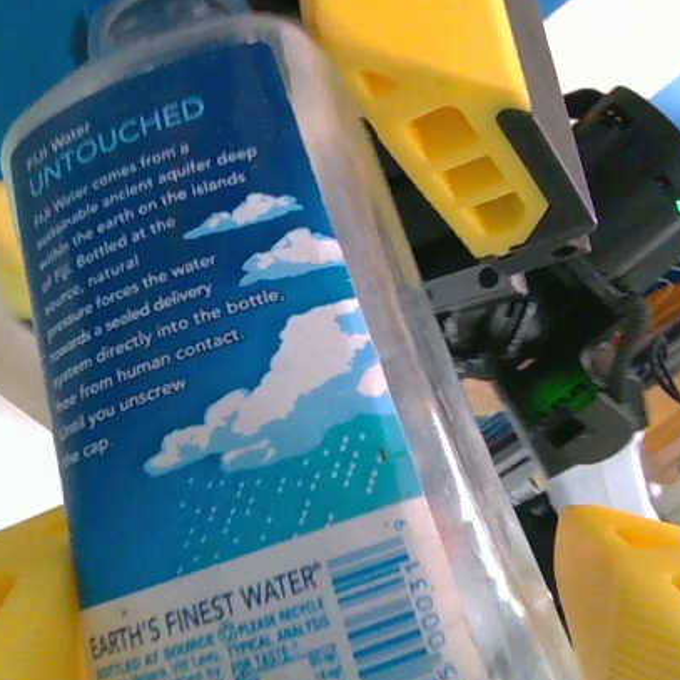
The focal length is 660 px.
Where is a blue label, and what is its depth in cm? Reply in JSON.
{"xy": [226, 425], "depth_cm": 6.9}
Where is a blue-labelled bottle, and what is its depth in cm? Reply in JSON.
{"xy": [293, 523], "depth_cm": 6.6}
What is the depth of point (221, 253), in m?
0.075
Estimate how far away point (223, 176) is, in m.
0.078
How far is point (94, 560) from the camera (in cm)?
7.0
